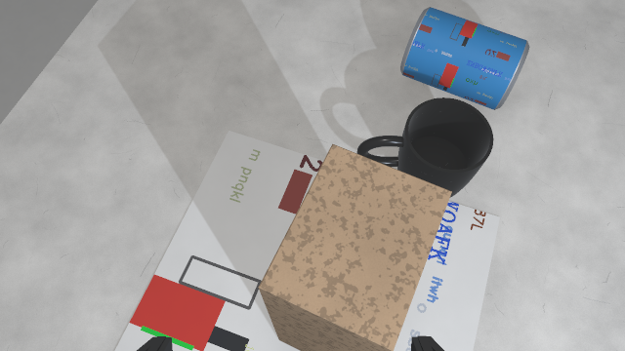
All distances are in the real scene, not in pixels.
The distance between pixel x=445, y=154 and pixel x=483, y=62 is 9.4 cm.
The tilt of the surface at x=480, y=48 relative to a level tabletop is 19 degrees.
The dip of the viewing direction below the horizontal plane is 63 degrees.
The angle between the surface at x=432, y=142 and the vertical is 90 degrees.
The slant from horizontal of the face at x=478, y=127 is 89 degrees.
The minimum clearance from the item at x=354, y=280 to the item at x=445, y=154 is 8.0 cm.
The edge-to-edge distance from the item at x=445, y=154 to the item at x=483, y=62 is 4.1 cm.
